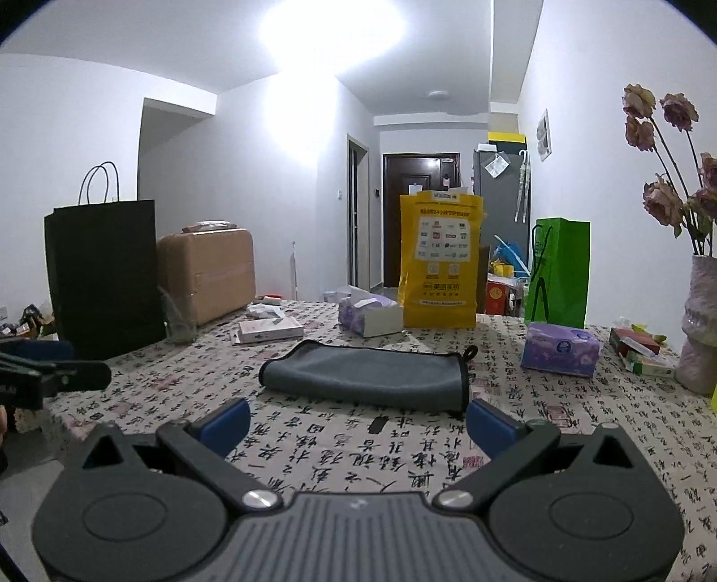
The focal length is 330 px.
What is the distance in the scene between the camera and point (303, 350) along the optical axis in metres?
0.575

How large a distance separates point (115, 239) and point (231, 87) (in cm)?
359.2

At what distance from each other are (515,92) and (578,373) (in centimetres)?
362.4

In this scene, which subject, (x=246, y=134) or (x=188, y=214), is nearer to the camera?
(x=246, y=134)

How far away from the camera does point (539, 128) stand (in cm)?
198.8

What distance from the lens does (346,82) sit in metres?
3.147

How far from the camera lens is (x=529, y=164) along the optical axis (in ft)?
8.754

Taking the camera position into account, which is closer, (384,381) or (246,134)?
(384,381)

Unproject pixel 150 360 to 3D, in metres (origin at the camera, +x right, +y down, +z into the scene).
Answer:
(-0.419, 0.076, 0.562)

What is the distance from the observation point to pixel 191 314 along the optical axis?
670 mm

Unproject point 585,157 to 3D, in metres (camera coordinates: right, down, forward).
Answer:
(1.091, -0.804, 1.198)

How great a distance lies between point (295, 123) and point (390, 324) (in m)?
3.020

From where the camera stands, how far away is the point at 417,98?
357.3 centimetres

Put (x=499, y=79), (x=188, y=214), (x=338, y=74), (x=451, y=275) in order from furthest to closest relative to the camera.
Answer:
(x=188, y=214)
(x=338, y=74)
(x=499, y=79)
(x=451, y=275)

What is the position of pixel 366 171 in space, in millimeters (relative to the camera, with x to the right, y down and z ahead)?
(74, -2135, 4362)

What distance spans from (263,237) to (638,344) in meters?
3.312

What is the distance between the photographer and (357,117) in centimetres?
374.8

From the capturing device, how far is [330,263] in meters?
3.498

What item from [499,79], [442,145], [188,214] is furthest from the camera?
[442,145]

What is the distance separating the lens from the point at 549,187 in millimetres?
2029

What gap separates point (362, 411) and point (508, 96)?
155.34 inches

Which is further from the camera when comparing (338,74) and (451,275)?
(338,74)

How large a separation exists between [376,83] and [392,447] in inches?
161.65
